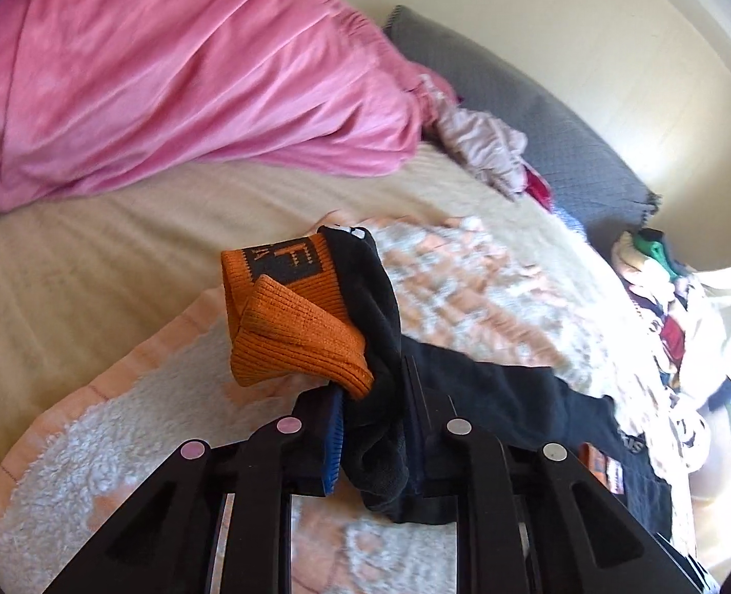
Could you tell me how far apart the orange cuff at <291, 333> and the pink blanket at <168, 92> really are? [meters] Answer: 0.224 m
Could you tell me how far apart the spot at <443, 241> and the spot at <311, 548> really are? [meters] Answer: 0.351 m
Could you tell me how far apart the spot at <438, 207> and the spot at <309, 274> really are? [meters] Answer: 0.459 m
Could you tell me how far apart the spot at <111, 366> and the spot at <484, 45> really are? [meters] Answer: 2.400 m
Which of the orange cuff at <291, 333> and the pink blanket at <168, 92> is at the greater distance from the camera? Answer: the pink blanket
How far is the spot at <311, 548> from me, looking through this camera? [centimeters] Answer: 11.8 cm
